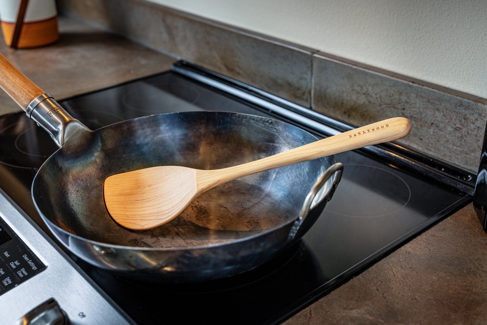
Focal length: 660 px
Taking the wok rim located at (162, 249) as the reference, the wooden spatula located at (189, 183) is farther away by 17.9 centimetres.
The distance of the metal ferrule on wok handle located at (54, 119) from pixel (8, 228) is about 14.1 centimetres.
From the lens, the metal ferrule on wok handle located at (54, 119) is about 80.3 centimetres away.
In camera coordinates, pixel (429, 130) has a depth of 88.7 centimetres.
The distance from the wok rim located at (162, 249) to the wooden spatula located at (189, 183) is 18.8 centimetres.
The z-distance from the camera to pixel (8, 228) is 76.3 centimetres.
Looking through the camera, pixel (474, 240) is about 74.5 centimetres away.
